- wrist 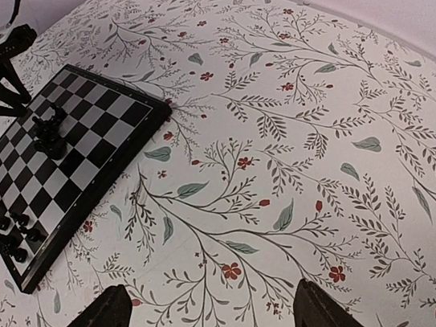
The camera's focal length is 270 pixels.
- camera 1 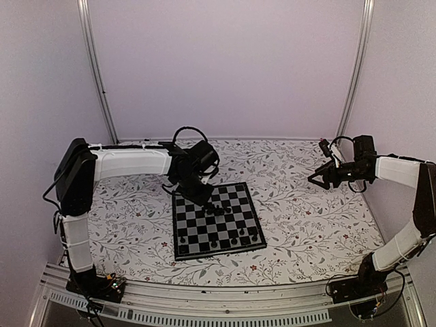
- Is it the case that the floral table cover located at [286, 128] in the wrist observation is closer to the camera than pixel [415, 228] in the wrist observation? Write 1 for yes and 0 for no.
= 0
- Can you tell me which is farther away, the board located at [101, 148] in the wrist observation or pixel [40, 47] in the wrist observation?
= pixel [40, 47] in the wrist observation
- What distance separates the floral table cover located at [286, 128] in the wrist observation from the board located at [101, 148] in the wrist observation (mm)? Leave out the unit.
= 210
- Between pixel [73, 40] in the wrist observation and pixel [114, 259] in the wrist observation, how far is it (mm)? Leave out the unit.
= 515
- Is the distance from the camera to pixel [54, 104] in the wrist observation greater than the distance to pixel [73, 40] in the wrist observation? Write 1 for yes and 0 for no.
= 0
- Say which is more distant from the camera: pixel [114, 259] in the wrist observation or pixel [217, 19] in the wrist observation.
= pixel [217, 19] in the wrist observation
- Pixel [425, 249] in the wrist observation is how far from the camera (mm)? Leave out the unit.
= 189
